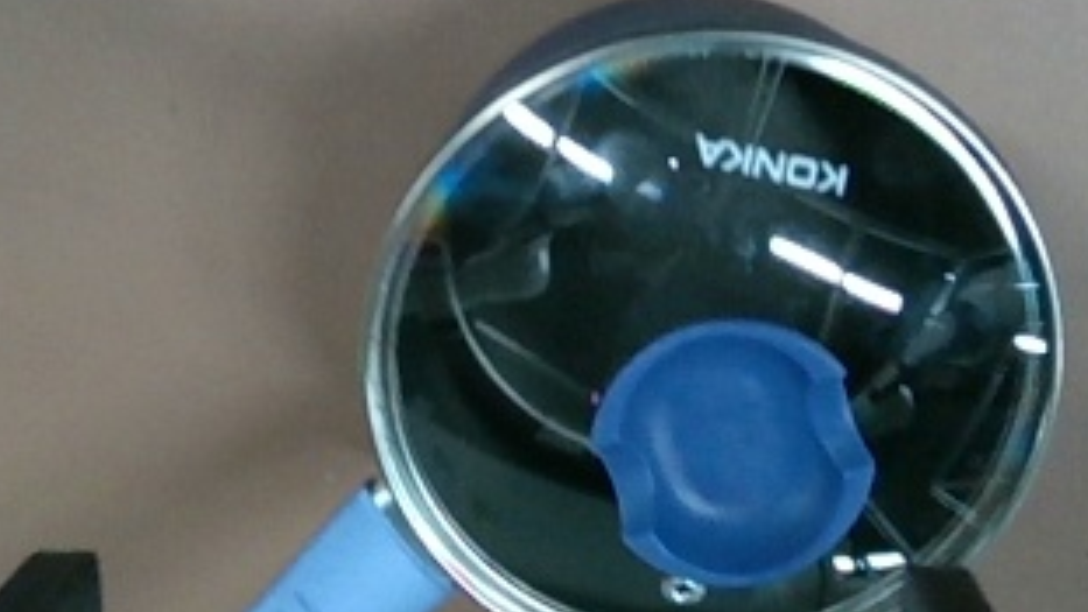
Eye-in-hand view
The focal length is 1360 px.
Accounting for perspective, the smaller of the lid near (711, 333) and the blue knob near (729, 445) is the blue knob.
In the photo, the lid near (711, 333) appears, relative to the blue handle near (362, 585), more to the right.
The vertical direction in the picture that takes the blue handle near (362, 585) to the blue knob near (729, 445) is up.
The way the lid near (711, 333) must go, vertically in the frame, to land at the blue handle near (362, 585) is down.
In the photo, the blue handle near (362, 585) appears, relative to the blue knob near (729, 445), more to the left.
